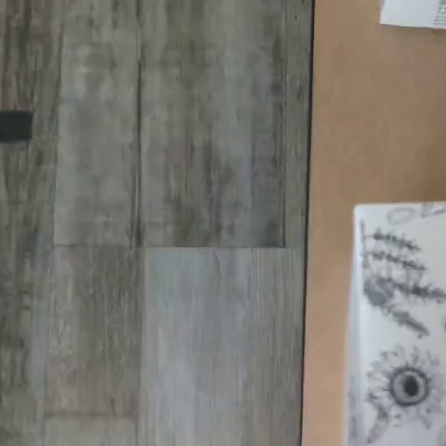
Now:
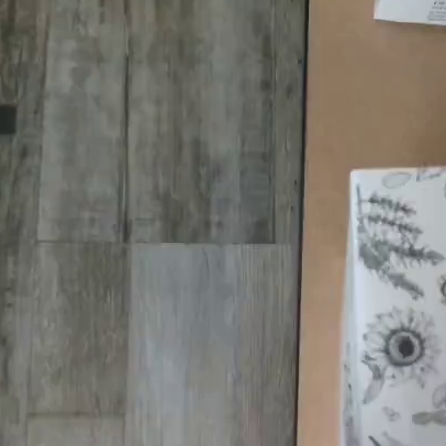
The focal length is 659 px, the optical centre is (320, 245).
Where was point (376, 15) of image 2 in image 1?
[381, 20]
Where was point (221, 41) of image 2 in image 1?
[232, 45]
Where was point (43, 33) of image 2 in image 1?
[58, 40]
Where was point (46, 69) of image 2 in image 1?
[61, 76]
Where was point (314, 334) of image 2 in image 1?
[319, 342]
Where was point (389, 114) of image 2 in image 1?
[395, 121]
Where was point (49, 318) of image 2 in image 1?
[65, 320]
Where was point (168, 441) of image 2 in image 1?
[180, 442]
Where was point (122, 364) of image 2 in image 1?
[135, 366]
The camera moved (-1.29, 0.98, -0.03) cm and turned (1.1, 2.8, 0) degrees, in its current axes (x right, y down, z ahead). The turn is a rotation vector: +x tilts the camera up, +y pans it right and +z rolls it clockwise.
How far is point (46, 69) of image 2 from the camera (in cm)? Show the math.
Match in image 1: (61, 76)
Lens distortion: small
Corrected for the turn = (61, 76) rotated by (-1.1, -2.8, 0) degrees = (24, 86)
Shift in x = 24 - 46 = -22 px
Pixels from centre = 24 - 320 = -296 px
Depth = (focal length * move right - pixels from centre * move ahead) / shift = (659 * (-1.29) - (-296) * (-0.03)) / (-22) = (-850.11 - 8.88) / (-22) = -858.99 / (-22) = 39.0 cm
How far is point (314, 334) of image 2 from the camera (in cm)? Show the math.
Match in image 1: (319, 342)
Lens distortion: small
Corrected for the turn = (319, 342) rotated by (-1.1, -2.8, 0) degrees = (287, 355)
Shift in x = 287 - 314 = -27 px
Pixels from centre = 287 - 320 = -33 px
Depth = (focal length * move right - pixels from centre * move ahead) / shift = (659 * (-1.29) - (-33) * (-0.03)) / (-27) = (-850.11 - 0.99) / (-27) = -851.1 / (-27) = 31.5 cm
